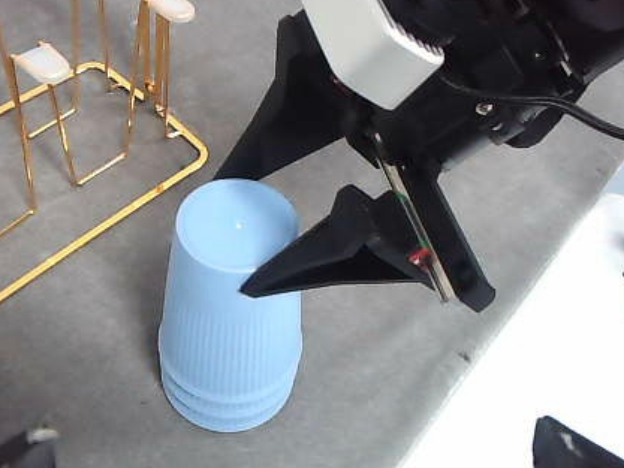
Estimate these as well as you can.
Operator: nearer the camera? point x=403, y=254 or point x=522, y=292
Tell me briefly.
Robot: Of point x=403, y=254 and point x=522, y=292, nearest the camera position is point x=403, y=254.
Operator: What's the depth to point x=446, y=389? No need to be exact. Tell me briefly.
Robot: Point x=446, y=389 has a depth from the camera of 18 inches.
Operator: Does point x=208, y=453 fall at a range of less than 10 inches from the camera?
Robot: nope
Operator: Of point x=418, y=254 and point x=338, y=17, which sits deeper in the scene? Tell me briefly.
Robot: Given point x=418, y=254 and point x=338, y=17, the farther one from the lens is point x=418, y=254.
